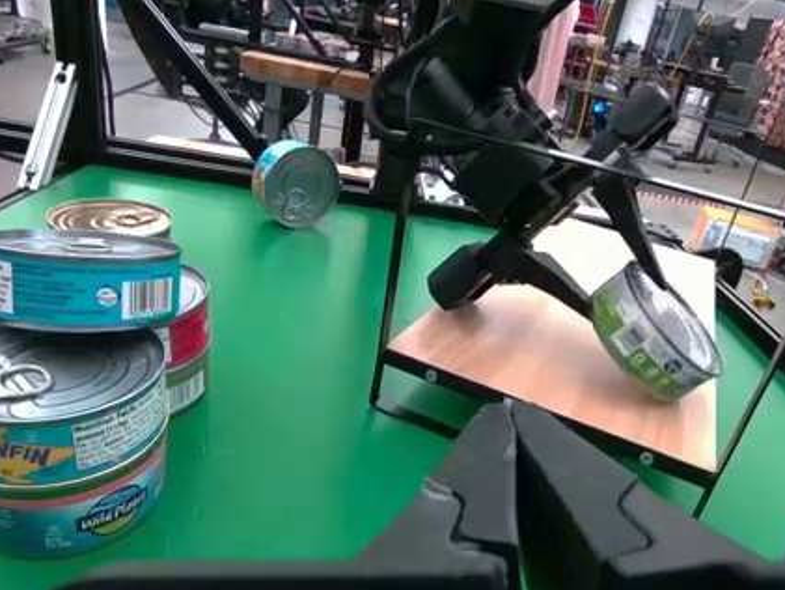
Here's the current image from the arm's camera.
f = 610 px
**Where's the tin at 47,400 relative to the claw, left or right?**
I'd say left.

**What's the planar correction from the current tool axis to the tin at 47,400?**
Move 15.9 cm left and 4.7 cm down.

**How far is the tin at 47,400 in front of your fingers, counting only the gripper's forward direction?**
10.5 cm along the approach axis.

